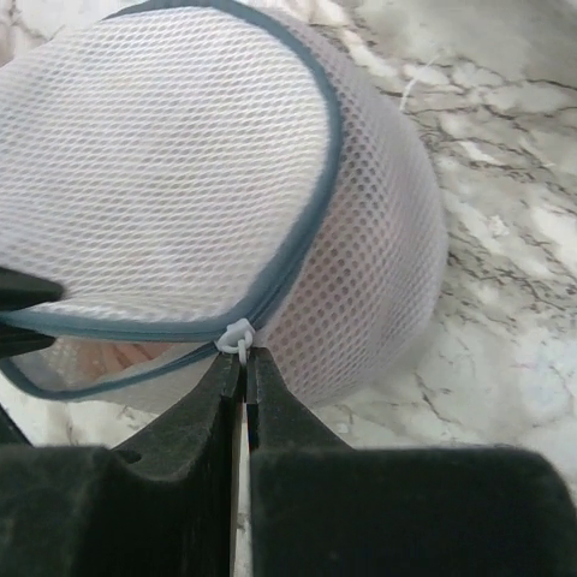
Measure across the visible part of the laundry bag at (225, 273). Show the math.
Physical span ~ 15.7 cm
Endpoints: (55, 39), (320, 403)
Span in the image = sqrt((320 - 55)**2 + (403 - 39)**2) = 450 px
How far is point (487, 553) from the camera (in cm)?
3.0
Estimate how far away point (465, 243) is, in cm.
24.9
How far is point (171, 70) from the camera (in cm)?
17.3
